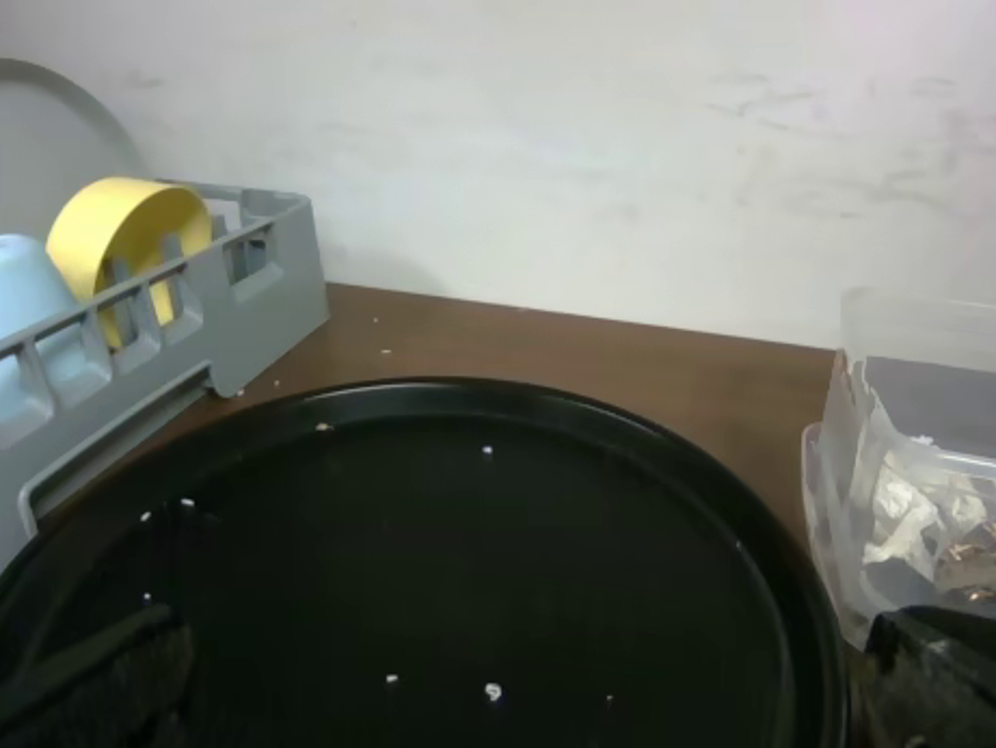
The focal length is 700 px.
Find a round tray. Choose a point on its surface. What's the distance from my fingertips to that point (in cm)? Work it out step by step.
Where the fingertips would meet: pixel (521, 644), depth: about 9.5 cm
Round tray: pixel (493, 593), depth: about 32.9 cm
Ahead = object depth - fingertip depth = 32.9 - 9.5 = 23.4 cm
Right of the fingertips: about -1.4 cm
Down from the fingertips: about 6.2 cm
Straight-line distance = sqrt(ahead^2 + right^2 + down^2) = sqrt(23.4^2 + (-1.4)^2 + 6.2^2) = 24.2 cm
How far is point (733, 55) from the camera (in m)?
0.509
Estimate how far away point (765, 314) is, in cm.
59.2
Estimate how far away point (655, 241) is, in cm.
58.9
